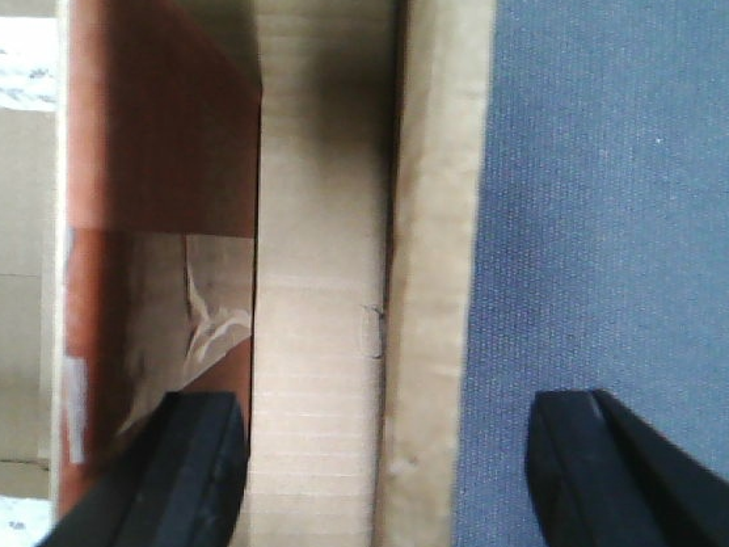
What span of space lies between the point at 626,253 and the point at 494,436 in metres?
0.092

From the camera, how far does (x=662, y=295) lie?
0.850 ft

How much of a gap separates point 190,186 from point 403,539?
89 millimetres

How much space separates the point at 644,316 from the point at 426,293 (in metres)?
0.221

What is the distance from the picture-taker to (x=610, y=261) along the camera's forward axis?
10.19 inches

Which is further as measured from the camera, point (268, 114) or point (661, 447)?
point (268, 114)

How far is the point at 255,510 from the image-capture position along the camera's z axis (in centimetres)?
25.8

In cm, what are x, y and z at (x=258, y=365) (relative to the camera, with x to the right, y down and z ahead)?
(-4.2, 3.6, 25.8)

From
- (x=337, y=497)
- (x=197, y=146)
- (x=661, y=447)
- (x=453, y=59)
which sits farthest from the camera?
(x=337, y=497)

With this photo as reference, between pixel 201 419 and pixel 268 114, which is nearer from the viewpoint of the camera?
pixel 201 419

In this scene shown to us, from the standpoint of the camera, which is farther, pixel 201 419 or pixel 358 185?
pixel 358 185

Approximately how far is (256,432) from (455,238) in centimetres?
20.9

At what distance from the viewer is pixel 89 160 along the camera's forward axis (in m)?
0.091

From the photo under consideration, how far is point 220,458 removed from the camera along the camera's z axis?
0.299 ft

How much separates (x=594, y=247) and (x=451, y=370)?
0.210 m

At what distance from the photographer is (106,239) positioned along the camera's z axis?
0.096 m

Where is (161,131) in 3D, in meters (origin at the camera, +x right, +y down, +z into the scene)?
(-0.036, -0.025, 0.117)

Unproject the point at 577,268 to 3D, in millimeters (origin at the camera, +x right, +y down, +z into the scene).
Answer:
(86, -2, 260)

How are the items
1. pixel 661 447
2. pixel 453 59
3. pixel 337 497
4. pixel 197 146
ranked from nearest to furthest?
pixel 453 59 < pixel 661 447 < pixel 197 146 < pixel 337 497

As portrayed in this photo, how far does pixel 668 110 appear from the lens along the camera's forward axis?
0.256m

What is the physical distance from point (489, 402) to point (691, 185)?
12.0 cm

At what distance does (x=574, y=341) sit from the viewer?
0.264m

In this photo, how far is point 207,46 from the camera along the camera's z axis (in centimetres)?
14.2
